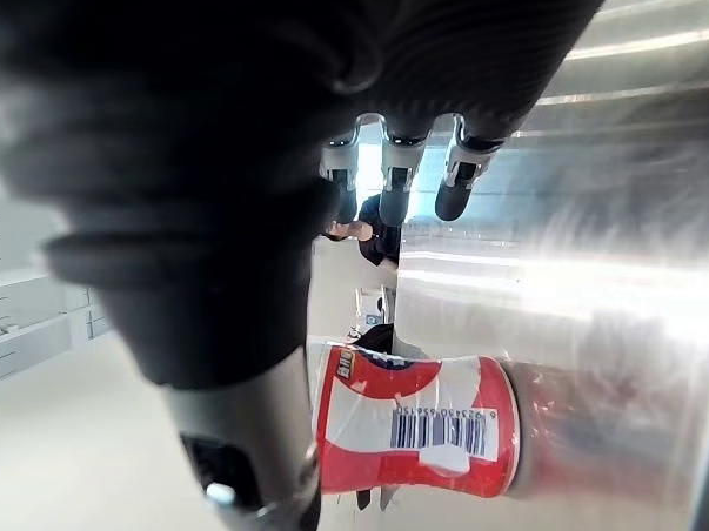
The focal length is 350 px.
viewer distance to the surface at (588, 300):
15 cm
the surface at (452, 194) vs the surface at (699, 61) nearer:
the surface at (699, 61)
the gum tub range from camera:
18 cm
